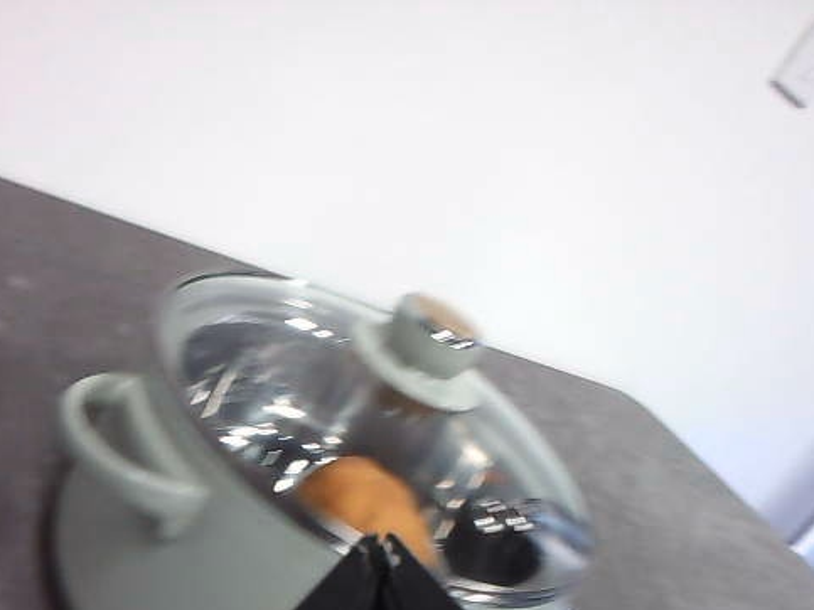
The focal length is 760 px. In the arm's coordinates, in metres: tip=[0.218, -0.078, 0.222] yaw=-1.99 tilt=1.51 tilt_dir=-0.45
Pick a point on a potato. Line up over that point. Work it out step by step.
Potato: at (363, 499)
Where the gripper would land: below the image
Gap right in the image ≈ 0.047 m
Gap up in the image ≈ 0.204 m
Image right, in the arm's axes = (cos(yaw), sin(yaw)) = (cos(-1.99), sin(-1.99)) = (-0.407, -0.913)
Image up, in the arm's axes = (-sin(yaw), cos(yaw)) = (0.913, -0.407)
Move = gap right * image right + gap up * image up = 0.047 * (-0.407, -0.913) + 0.204 * (0.913, -0.407) = (0.167, -0.126) m
New position = tip + move = (0.218, -0.078) + (0.167, -0.126) = (0.385, -0.204) m
Length of the move = sqrt(0.167^2 + (-0.126)^2) = 0.209 m
Lined up before the move (within 0.02 m)? 0.209 >= 0.02, so no
